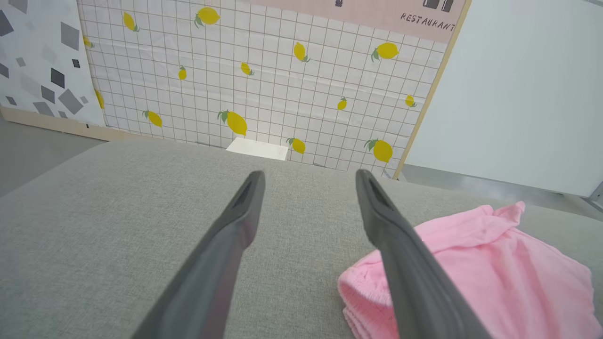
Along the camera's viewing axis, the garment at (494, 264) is 9.8 inches out.
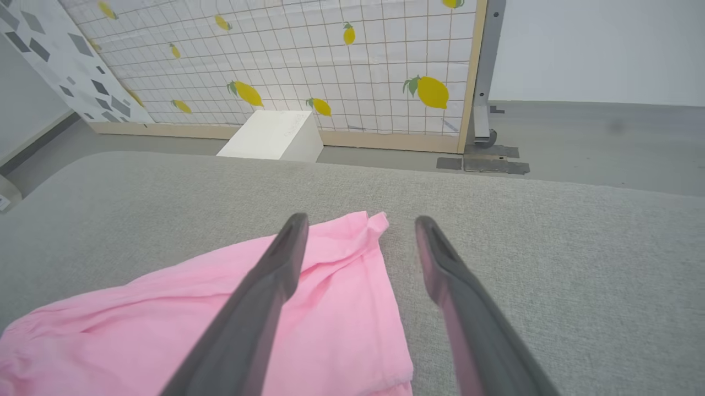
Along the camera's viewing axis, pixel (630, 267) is 8.1 inches out.
